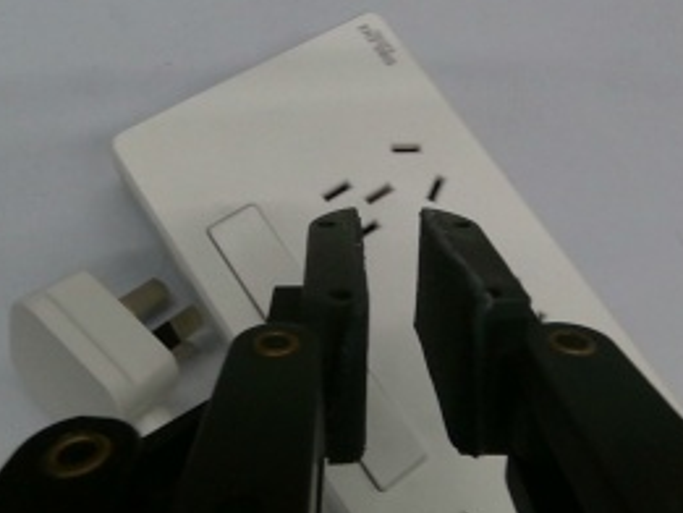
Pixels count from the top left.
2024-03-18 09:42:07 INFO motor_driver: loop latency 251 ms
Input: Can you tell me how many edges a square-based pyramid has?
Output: Eight
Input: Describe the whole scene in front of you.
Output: A white socket panel with dark slots and a long rectangular outlined section lies at an angle on a plain pale surface. A white plug with metal prongs is to its left. My dark gripper fingers reach in from the bottom of the view, slightly apart.
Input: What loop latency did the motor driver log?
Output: 251 ms
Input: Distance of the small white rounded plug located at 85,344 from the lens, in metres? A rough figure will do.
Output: 0.12
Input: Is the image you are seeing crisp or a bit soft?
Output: A bit soft
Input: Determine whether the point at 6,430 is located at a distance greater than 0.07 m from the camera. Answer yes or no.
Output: yes
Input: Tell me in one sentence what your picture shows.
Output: A dark two-fingered gripper is held over a white electrical socket panel, with a white plug lying beside it.
